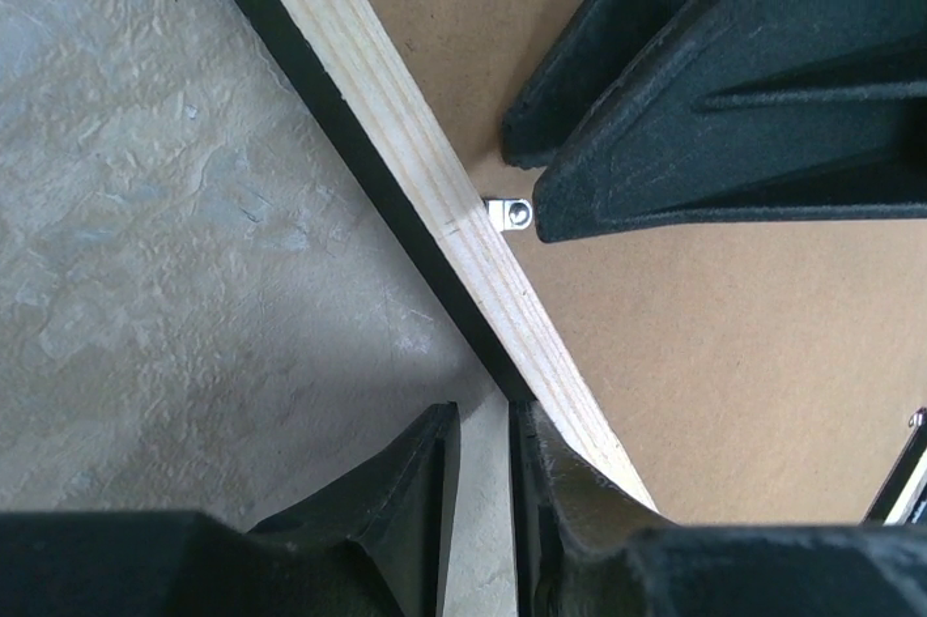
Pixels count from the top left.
gap between jaw tips and the thin brown backing board near (x=765, y=336)? Roughly is fine. 13 centimeters
how much further forward from fingertips to the small metal clip near (x=507, y=209)
Roughly is fine. 3 centimeters
